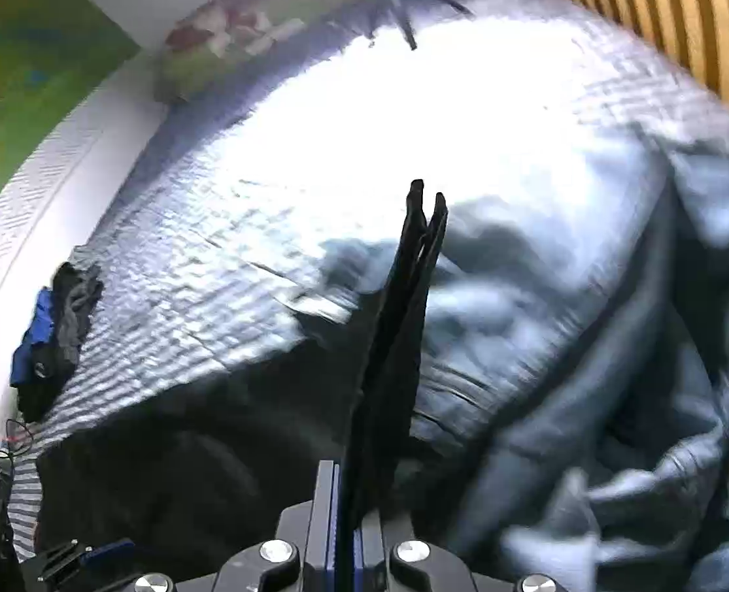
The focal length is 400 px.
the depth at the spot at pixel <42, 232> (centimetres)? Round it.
90cm
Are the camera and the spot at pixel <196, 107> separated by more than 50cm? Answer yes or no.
yes
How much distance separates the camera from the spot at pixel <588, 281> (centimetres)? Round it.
15cm
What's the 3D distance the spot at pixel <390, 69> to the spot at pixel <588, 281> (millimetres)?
489mm
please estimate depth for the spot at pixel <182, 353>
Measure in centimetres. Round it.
39cm
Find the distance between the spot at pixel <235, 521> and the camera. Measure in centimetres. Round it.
24cm
